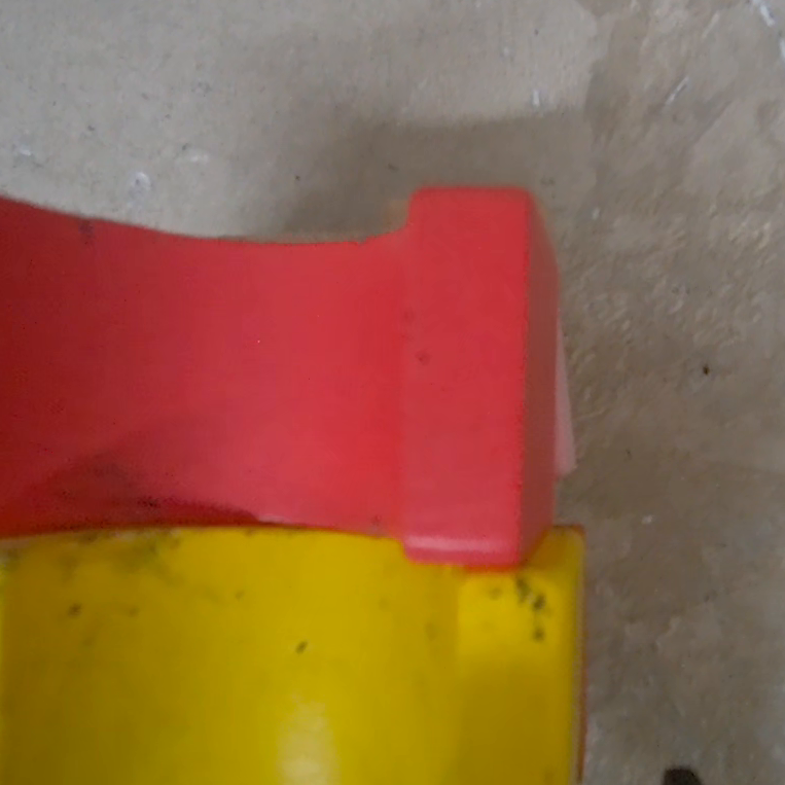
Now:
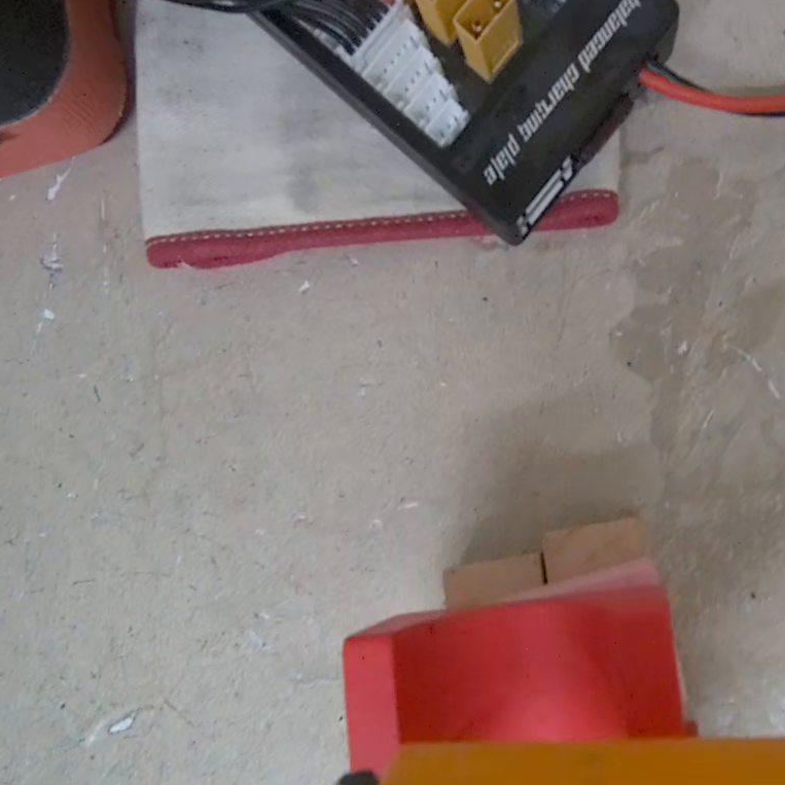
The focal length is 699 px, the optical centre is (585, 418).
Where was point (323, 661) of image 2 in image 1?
hidden
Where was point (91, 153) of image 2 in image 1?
out of view
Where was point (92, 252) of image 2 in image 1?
out of view
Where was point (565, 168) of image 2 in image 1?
out of view
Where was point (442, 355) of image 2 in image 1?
out of view
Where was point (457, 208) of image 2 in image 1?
out of view
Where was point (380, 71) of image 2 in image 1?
out of view
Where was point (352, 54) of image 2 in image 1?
out of view
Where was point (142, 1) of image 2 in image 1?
out of view
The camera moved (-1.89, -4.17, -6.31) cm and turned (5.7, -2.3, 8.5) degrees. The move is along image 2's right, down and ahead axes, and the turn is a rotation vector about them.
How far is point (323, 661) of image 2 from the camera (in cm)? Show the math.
Match in image 1: hidden, so can't triangulate
Estimated depth ≈ 18.7 cm
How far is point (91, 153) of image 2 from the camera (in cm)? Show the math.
Match in image 1: out of view, so can't triangulate
Estimated depth ≈ 20.7 cm
